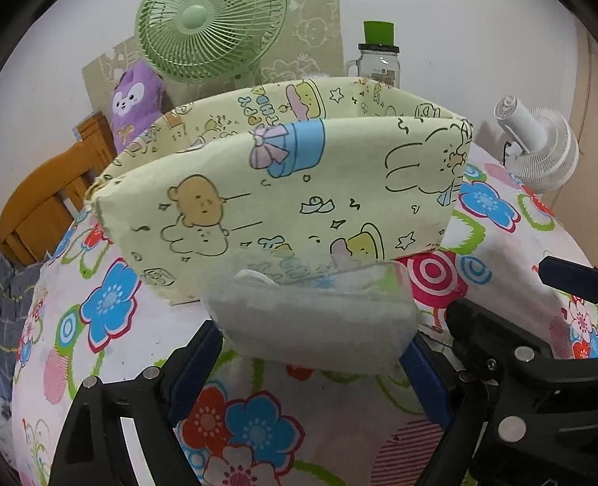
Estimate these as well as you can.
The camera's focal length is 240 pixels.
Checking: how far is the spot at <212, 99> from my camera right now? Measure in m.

0.184

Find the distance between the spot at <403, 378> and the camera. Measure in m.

0.102

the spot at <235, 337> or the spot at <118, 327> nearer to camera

spot at <235, 337>

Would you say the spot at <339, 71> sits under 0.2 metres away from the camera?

no

